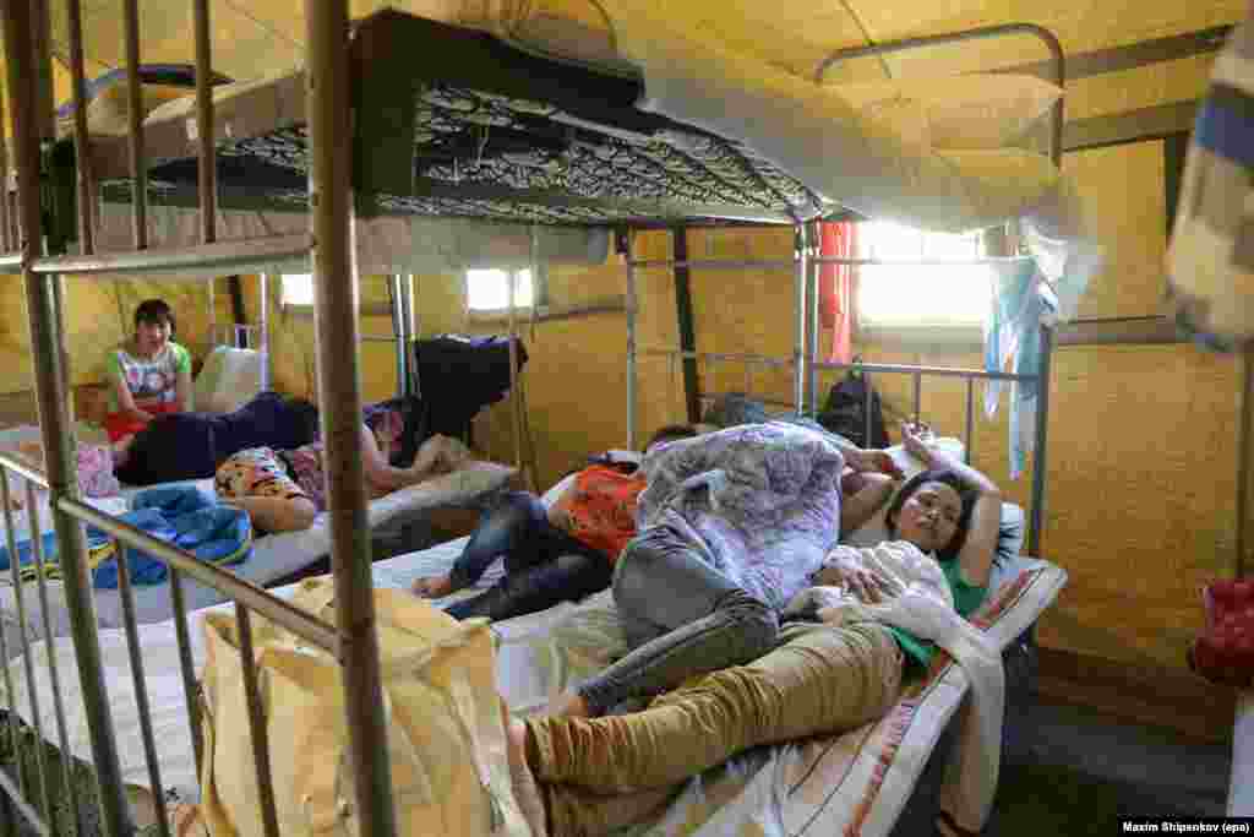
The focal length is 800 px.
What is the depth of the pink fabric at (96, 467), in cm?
329.7
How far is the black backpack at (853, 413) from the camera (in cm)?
324.4
